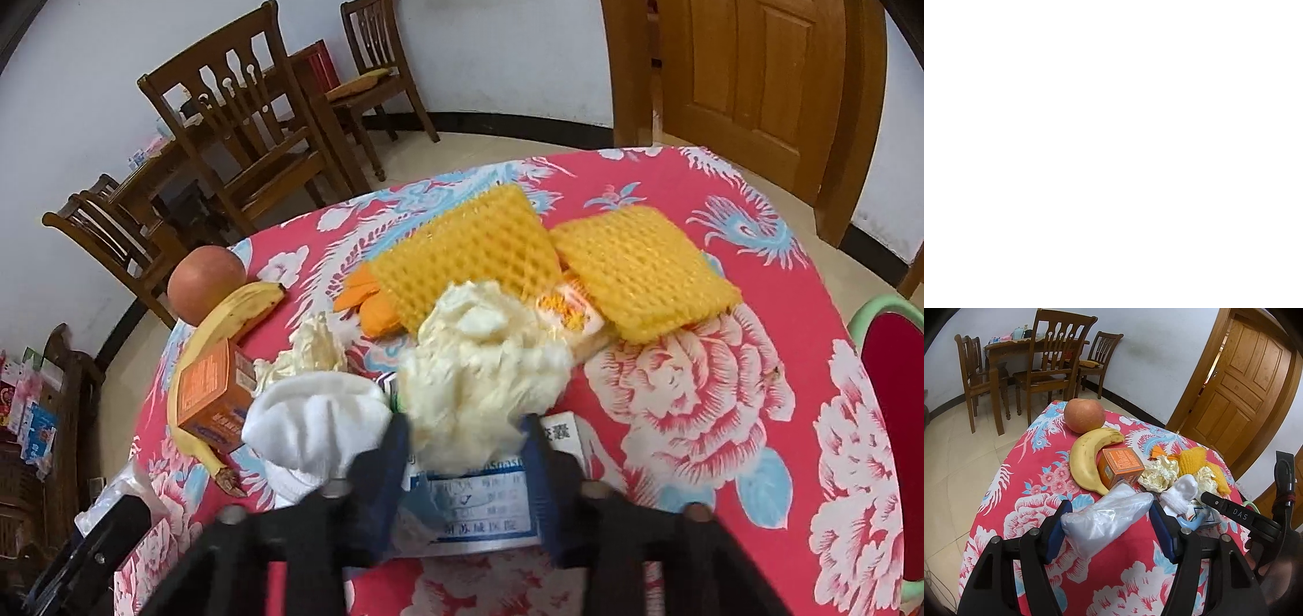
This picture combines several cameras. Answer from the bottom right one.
### Work out how far pixel x=1109, y=343 is from the apple at x=1083, y=416.
170.5 centimetres

### Which one is more in the foreground, the orange carton at x=1119, y=465 or the apple at x=1083, y=416?
the orange carton

### I want to know how far the red floral table at x=1023, y=474 is from pixel x=1157, y=415.
155.2 centimetres

### Which has more distance from the camera: pixel x=1087, y=586 or the red floral table at x=1023, y=474?
the red floral table at x=1023, y=474

### i need the depth for pixel x=1130, y=410
167.6 centimetres

### From where this photo was taken, how far away is the banana at x=1087, y=460?
19.1 centimetres

### I need to know if pixel x=1108, y=462 is closer than 8.6 centimetres to the camera. (yes/no)
no

